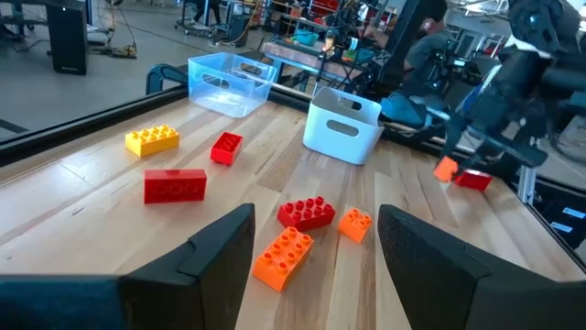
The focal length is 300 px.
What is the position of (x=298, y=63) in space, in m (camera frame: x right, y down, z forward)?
(0.016, -0.606, 1.725)

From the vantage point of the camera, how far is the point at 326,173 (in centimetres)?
48.4

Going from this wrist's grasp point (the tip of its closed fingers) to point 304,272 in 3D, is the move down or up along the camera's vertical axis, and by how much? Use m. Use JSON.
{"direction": "down", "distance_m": 0.084}

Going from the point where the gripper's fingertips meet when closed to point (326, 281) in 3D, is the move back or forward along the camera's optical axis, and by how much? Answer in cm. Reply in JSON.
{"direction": "forward", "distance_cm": 18.0}

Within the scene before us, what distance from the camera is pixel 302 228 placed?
1.113 ft

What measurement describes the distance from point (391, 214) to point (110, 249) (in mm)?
256

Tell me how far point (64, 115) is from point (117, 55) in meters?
1.71

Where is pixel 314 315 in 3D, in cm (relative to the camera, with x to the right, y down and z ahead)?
(1.7, 12.7, 25.4)

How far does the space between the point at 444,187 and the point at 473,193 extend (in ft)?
0.22

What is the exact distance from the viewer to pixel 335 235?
354 mm

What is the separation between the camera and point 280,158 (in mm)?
490

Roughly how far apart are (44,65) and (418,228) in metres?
3.56

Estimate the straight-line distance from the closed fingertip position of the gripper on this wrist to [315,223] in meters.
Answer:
0.24

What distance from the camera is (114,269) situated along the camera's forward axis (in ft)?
0.79

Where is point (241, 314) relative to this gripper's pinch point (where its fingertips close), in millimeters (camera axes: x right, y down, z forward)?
(-53, 99, 128)

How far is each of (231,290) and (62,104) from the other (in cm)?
268.9

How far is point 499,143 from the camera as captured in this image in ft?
1.40

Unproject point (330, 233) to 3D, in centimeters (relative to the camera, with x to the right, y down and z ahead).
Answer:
(4.2, 7.8, 35.5)

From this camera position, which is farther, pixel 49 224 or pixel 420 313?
pixel 49 224

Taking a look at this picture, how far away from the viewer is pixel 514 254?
0.42 meters

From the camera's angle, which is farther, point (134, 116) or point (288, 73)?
point (288, 73)

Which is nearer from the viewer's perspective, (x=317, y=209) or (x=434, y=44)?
(x=317, y=209)

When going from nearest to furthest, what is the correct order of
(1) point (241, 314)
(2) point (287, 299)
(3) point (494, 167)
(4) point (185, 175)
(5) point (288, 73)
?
1. (1) point (241, 314)
2. (2) point (287, 299)
3. (4) point (185, 175)
4. (3) point (494, 167)
5. (5) point (288, 73)

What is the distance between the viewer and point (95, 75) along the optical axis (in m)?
2.73

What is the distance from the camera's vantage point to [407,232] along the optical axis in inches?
3.39

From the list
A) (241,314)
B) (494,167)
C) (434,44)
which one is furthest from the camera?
(494,167)

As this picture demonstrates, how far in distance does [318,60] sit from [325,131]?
4.321 ft
